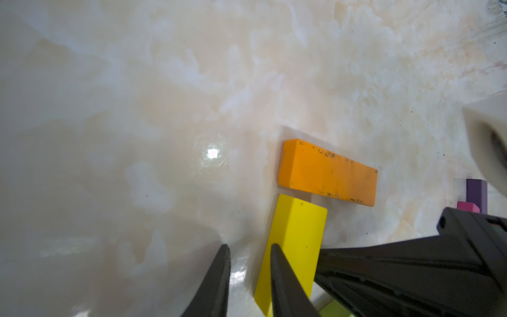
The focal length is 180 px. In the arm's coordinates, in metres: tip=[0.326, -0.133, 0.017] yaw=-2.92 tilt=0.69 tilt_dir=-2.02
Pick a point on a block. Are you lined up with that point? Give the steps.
Block: pixel (315, 171)
Spot straight below the gripper: (244, 248)
Error right in the picture ≈ 0.042 m
Error up in the picture ≈ 0.042 m
Picture right, in the arm's axes = (cos(yaw), sin(yaw)) = (cos(-2.92), sin(-2.92)) = (-0.976, -0.220)
Picture up, in the arm's axes = (-sin(yaw), cos(yaw)) = (0.220, -0.976)
Move = error right × picture right + error up × picture up = 0.042 × (-0.976, -0.220) + 0.042 × (0.220, -0.976) = (-0.032, -0.050) m
Goal = tip + move = (0.326, -0.133) + (-0.032, -0.050) = (0.294, -0.183) m
Length of the move = √((-0.032)² + (-0.050)²) = 0.059 m
Lined up (within 0.02 m)? 0.059 ≥ 0.02, so no
